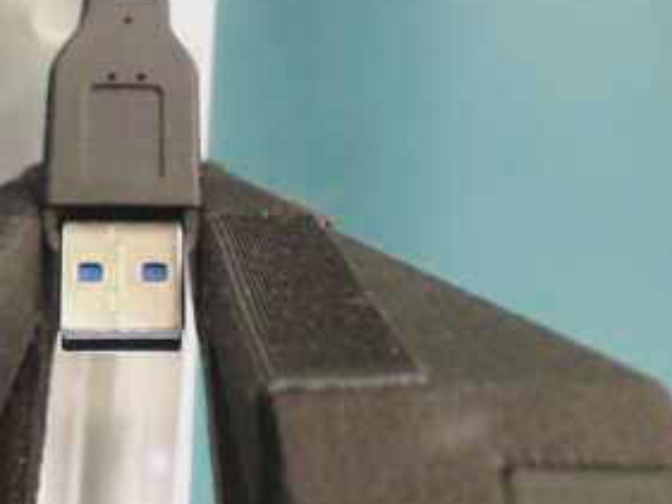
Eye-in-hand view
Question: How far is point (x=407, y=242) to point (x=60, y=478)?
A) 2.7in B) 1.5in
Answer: A)

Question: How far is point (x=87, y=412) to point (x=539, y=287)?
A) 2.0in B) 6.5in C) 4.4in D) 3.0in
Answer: D)

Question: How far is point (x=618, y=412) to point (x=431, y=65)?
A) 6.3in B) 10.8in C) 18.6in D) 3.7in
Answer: A)

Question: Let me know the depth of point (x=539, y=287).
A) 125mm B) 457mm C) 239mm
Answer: C)

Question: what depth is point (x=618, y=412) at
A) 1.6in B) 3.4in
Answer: B)

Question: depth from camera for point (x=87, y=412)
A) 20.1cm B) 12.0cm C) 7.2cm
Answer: A)

